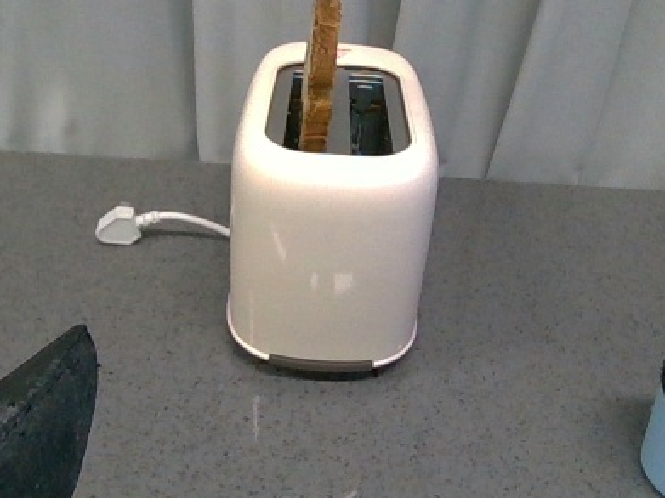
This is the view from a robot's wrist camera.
**From the camera's viewpoint, is pixel column 602, row 493 closer in than pixel column 84, row 46? (yes/no)**
yes

**How far does the camera sit from pixel column 60, row 388, in metres?**
0.085 meters

**I'm trying to figure out if pixel column 143, row 427 or pixel column 72, row 147 is closer to the camera. Which?**
pixel column 143, row 427

**How far would I have to move to get from pixel column 84, row 46 to pixel column 72, row 147 in a straight line, in metres?**
0.116 meters

**In three-dimensional space, how far apart are pixel column 261, row 325 and pixel column 237, row 272, in metres?**
0.038 meters

